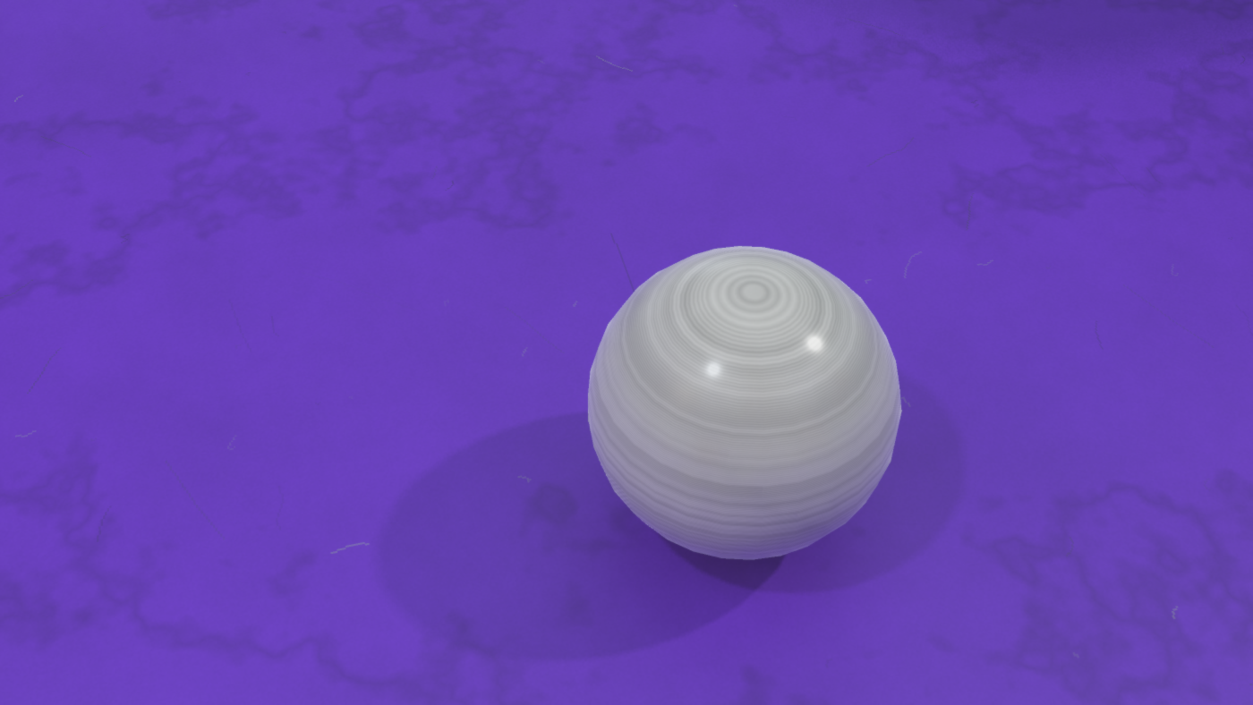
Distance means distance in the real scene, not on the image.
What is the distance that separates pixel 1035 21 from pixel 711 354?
0.24 meters

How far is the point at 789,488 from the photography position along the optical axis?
29.6cm

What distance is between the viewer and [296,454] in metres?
0.36

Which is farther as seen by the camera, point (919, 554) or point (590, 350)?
point (590, 350)

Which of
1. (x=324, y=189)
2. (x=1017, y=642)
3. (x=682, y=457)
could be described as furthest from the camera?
(x=324, y=189)

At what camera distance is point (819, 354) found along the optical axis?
295 millimetres

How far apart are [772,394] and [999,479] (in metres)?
0.09

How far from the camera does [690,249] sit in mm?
406

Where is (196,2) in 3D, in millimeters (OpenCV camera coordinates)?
(-137, -112, 483)

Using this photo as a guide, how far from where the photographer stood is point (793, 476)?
295mm

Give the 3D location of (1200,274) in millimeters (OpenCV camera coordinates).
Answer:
(152, -21, 401)

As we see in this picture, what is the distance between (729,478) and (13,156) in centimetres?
25.1

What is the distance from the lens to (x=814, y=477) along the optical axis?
29.7 centimetres

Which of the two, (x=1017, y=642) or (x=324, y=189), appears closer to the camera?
(x=1017, y=642)

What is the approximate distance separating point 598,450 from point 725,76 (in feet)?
0.58

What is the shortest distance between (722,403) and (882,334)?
4.3 centimetres

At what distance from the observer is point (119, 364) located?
376mm

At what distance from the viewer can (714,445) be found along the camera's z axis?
293mm

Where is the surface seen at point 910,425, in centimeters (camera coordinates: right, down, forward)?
(6.8, 1.8, 36.4)

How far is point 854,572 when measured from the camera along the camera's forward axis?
335 millimetres

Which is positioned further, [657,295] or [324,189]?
[324,189]

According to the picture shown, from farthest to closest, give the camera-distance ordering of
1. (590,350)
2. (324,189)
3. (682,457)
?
(324,189) > (590,350) > (682,457)

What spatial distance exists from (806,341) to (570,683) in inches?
3.45
